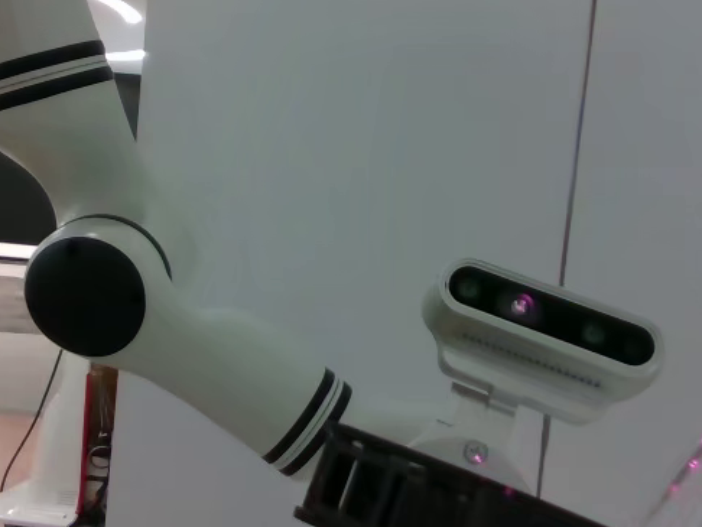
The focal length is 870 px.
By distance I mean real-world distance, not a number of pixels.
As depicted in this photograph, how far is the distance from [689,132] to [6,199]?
10.014 ft

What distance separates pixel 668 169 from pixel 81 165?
1.582 ft

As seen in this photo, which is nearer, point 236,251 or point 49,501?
point 236,251

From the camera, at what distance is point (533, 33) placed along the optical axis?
70.9 cm

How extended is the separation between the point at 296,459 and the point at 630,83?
444 mm

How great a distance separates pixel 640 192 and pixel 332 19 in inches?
11.27

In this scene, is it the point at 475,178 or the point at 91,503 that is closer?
the point at 475,178

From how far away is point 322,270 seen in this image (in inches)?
28.73

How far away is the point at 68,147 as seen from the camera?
1.345 feet

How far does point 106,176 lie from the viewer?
16.58 inches

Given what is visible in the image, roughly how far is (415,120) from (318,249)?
133 millimetres

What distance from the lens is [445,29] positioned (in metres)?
0.713

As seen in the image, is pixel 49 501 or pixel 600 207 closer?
pixel 600 207

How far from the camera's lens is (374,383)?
733 millimetres

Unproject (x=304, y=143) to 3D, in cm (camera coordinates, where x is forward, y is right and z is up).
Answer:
(72.6, -3.9, 10.0)

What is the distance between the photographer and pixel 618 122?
2.323 feet

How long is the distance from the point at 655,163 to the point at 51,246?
496 millimetres

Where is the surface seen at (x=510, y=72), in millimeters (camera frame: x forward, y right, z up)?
(712, 129, 155)

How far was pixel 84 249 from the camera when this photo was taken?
396 mm

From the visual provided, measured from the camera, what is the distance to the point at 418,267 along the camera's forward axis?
0.725 metres

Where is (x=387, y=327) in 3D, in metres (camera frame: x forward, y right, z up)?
(0.730, 0.031, -0.053)
